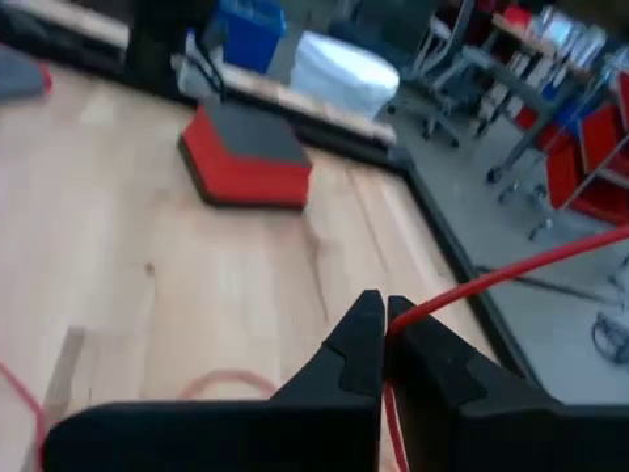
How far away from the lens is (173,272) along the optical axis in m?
0.322

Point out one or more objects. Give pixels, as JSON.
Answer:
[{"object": "thin orange-red cord", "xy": [579, 249]}]

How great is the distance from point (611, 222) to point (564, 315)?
112.9 centimetres

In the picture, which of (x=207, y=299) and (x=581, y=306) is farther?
(x=581, y=306)

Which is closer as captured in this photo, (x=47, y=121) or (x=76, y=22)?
(x=47, y=121)

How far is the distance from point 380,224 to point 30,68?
378 mm

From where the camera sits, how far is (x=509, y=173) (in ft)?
10.690

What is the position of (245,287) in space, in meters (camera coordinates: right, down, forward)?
(-0.053, 0.041, 0.340)

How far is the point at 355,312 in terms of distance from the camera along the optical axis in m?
0.091

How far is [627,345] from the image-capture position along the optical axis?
6.981 ft

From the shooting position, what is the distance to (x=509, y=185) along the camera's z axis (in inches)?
121.50

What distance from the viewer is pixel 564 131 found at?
2.834m

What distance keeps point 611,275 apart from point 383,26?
232.7 cm

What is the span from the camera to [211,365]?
277 mm

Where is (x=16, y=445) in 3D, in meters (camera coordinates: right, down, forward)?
(-0.139, 0.098, 0.207)

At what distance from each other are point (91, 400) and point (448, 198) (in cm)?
262.2

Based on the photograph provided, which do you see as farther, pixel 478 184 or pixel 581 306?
pixel 478 184

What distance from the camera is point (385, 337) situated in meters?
0.084
